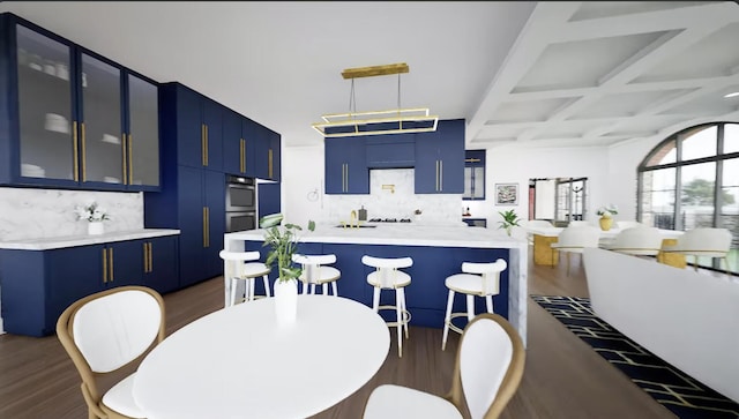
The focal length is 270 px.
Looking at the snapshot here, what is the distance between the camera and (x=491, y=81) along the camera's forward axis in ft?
10.2

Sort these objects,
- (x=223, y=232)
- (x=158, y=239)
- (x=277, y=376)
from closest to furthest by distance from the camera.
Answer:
(x=277, y=376), (x=158, y=239), (x=223, y=232)

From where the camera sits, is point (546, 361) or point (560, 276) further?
point (560, 276)

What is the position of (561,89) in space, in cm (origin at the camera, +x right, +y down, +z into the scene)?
(211, -132, 296)

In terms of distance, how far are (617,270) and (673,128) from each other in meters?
4.41

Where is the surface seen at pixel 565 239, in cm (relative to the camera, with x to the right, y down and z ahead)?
(317, 49, 438)

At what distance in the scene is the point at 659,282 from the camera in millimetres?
1854

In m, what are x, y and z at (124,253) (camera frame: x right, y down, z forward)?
(-2.57, 0.46, 2.83)

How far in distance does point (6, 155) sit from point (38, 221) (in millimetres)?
785

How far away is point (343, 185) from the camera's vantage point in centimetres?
486

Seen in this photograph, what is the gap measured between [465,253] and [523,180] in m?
5.66

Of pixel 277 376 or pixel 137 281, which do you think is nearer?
pixel 277 376

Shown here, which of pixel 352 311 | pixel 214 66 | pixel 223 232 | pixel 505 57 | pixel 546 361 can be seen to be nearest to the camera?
pixel 352 311

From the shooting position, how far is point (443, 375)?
1.86 m

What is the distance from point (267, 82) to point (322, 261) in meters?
2.28

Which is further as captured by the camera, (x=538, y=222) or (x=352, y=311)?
(x=538, y=222)

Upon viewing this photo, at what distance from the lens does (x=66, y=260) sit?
7.80 feet

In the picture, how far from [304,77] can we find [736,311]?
3.72 meters

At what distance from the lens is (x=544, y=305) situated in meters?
3.16

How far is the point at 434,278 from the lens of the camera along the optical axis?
2.54 metres

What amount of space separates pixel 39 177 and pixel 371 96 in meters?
3.34

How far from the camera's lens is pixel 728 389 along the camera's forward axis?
1.50 meters

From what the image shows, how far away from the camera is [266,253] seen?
279cm
